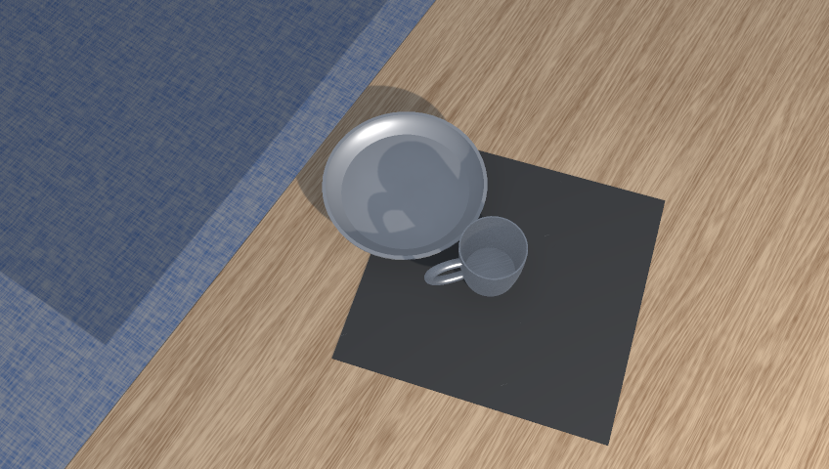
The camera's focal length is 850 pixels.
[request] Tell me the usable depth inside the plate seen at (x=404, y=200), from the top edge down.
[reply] 1.9 cm.
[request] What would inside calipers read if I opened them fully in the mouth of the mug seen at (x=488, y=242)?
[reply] 6.9 cm.
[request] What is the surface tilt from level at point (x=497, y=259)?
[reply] 0°.
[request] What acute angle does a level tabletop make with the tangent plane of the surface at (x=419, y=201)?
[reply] 0°.
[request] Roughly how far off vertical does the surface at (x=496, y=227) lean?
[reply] 3°.
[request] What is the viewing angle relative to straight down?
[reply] 24°.
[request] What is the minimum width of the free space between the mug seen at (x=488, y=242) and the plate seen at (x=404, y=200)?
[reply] 1.0 cm.
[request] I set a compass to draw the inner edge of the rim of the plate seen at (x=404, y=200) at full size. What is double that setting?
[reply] 18.0 cm.
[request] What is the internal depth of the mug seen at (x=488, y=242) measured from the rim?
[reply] 6.7 cm.
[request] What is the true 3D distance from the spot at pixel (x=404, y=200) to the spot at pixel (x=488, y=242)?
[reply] 11.0 cm.
